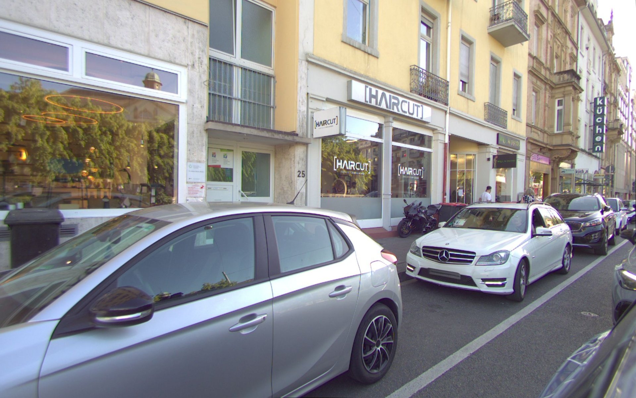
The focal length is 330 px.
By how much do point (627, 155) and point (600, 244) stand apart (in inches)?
2025

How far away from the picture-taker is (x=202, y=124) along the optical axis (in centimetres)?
619

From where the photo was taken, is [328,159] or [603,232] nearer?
[603,232]

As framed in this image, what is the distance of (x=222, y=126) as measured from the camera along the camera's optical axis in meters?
6.26

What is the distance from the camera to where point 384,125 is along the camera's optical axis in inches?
399

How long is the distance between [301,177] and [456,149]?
410 inches

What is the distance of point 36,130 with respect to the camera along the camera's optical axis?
12.3 meters

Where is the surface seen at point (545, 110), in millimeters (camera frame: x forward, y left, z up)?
(20116, -14180, 4993)

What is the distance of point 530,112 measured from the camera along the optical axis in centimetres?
1847

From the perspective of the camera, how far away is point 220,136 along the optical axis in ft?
23.8

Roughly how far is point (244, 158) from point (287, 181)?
89.0 inches

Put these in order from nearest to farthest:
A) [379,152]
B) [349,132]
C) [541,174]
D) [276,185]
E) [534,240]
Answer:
[534,240] < [276,185] < [349,132] < [379,152] < [541,174]

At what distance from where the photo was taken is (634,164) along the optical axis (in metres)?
53.1

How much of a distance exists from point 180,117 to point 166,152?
141 centimetres

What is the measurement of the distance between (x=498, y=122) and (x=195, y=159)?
1422cm

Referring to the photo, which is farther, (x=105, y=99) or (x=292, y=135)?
(x=292, y=135)

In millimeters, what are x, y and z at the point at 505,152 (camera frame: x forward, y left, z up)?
(15048, -8764, 1885)

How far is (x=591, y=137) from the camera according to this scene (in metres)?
29.0

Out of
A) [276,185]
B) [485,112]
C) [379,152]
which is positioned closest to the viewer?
[276,185]

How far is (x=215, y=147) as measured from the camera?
732 cm

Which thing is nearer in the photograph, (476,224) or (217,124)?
(217,124)

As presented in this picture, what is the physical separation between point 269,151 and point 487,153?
11.6 metres

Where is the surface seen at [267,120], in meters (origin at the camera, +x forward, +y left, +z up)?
(8.61, 1.21, 1.88)
